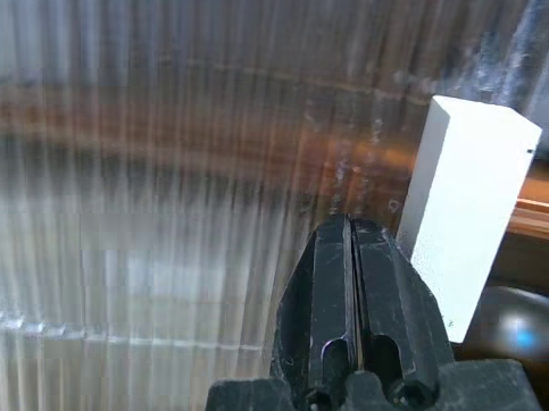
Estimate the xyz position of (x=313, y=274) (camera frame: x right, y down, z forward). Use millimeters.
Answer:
(7, 13, 83)

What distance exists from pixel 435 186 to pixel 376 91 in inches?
1.37

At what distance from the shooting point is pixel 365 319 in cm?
7.5

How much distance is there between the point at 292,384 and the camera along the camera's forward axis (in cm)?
6.8

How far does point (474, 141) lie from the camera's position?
0.09 metres

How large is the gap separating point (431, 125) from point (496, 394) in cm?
5.9

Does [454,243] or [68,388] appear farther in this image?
[68,388]

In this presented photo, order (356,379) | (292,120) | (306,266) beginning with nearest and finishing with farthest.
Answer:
1. (356,379)
2. (306,266)
3. (292,120)

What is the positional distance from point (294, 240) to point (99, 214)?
65 mm

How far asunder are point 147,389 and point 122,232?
6.9cm

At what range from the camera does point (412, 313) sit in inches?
2.94

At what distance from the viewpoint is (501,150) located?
9.0 centimetres

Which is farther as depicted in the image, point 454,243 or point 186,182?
point 186,182

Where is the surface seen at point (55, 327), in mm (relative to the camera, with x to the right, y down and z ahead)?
(-83, 46, 172)

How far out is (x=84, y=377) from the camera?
17.8 cm

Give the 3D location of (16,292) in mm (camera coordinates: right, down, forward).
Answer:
(-95, 32, 167)

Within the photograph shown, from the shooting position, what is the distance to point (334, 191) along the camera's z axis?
13.1cm

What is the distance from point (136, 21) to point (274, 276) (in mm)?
87

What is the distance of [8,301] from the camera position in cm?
16.9

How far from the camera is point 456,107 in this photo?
9.6 centimetres

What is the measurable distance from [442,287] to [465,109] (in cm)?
4.1

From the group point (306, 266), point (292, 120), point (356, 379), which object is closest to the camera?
point (356, 379)
